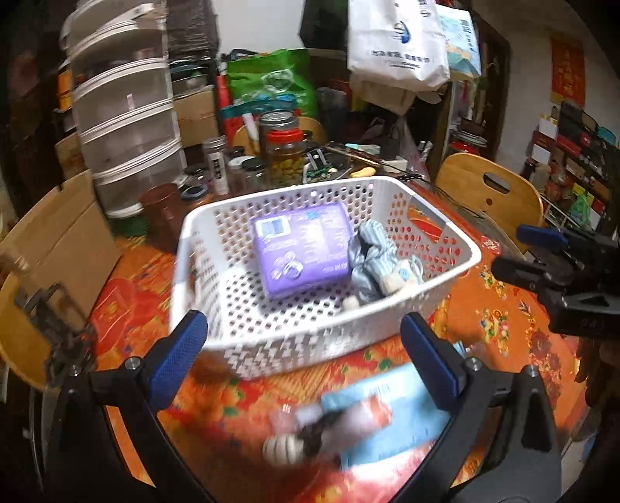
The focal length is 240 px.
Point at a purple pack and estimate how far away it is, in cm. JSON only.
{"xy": [302, 248], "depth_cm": 27.5}
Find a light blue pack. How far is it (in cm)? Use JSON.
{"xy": [395, 418], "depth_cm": 16.3}
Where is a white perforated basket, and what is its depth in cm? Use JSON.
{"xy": [457, 240], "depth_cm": 23.2}
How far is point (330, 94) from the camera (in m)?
0.963
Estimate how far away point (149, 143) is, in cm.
38.7
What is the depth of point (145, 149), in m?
0.386
